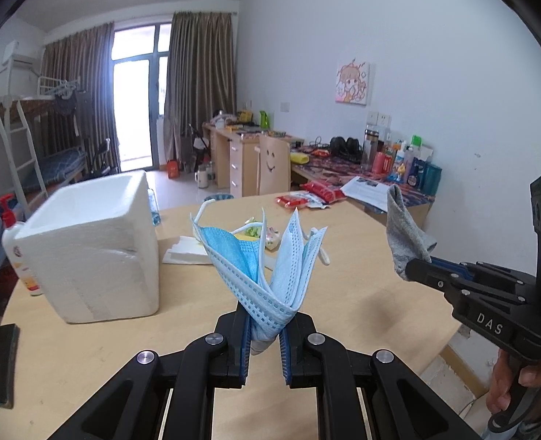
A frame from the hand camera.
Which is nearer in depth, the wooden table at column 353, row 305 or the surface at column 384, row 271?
The wooden table at column 353, row 305.
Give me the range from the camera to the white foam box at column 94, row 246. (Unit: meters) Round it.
0.18 meters.
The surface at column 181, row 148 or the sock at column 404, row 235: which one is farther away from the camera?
The surface at column 181, row 148.
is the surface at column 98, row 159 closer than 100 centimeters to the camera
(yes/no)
No.
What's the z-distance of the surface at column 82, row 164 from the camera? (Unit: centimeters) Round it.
228 centimeters.
